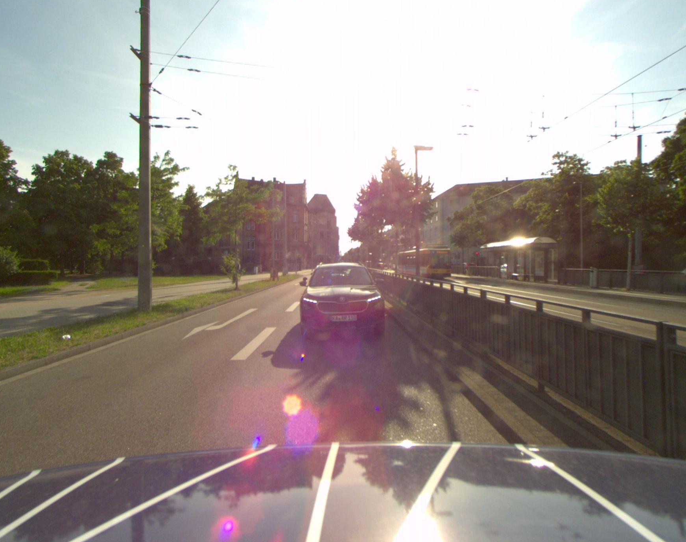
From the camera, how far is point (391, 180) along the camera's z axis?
1571 cm

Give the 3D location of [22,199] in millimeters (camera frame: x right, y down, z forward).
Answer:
(-27196, -6093, 29712)

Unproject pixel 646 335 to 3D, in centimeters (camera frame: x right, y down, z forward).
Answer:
(717, 152, 864)

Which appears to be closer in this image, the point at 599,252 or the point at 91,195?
the point at 599,252

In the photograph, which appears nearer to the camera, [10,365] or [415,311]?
[10,365]

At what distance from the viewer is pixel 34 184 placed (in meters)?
34.2

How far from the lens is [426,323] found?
8727mm

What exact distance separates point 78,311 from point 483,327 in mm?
12982

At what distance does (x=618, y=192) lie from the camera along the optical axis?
16.0 metres

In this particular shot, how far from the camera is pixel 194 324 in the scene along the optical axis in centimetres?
1019

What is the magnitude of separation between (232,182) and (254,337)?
1402cm

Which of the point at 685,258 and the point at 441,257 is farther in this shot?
the point at 441,257

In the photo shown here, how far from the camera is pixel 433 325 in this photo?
765cm

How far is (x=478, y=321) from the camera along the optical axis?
520cm

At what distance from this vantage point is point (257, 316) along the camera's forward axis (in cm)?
1161

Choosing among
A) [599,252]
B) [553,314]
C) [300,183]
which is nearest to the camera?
[553,314]

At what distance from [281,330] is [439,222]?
72102mm

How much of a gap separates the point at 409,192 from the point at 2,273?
2405cm

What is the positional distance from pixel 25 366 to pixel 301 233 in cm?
6486

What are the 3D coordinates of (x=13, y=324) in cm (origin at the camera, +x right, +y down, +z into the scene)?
(-885, 143, 945)

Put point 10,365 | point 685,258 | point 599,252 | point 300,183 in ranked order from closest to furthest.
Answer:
point 10,365 < point 685,258 < point 599,252 < point 300,183

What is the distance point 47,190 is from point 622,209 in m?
40.7

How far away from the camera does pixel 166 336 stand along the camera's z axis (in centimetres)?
853
